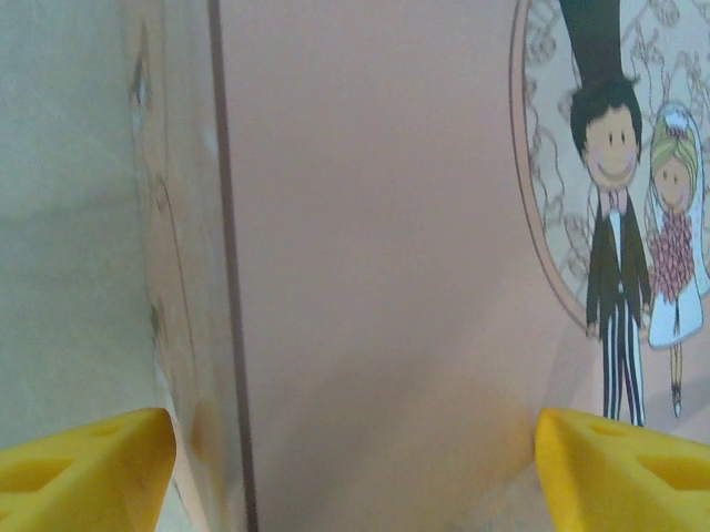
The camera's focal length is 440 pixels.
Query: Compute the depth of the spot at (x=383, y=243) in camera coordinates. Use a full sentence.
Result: The camera's distance to the spot at (x=383, y=243) comes out to 7.4 cm.
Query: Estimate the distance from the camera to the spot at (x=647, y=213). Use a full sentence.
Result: The distance from the camera to the spot at (x=647, y=213) is 11.2 cm.
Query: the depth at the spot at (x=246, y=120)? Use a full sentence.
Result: The estimated depth of the spot at (x=246, y=120) from the camera is 6.2 cm.
